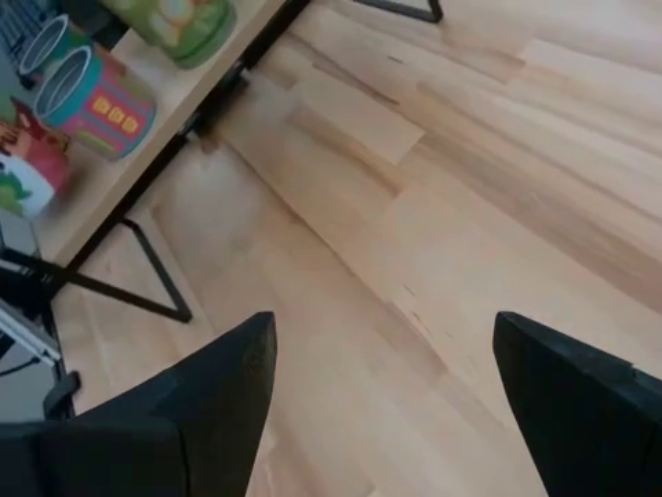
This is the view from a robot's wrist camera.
Pixel 475,135 sits 37.2 centimetres from the camera.
Of pixel 204,268 and pixel 585,332, the one with the larger depth is pixel 204,268.
The z-distance from the camera to pixel 574,170 is 31.4 centimetres.
Comparing how far pixel 301,211 and pixel 555,187 are from the camera, the farther is pixel 301,211.
Seen from the camera, pixel 530,367 lies at a depth of 8.8 centimetres.
The distance separating pixel 574,170 and pixel 555,187 is roughly 1.8 centimetres.
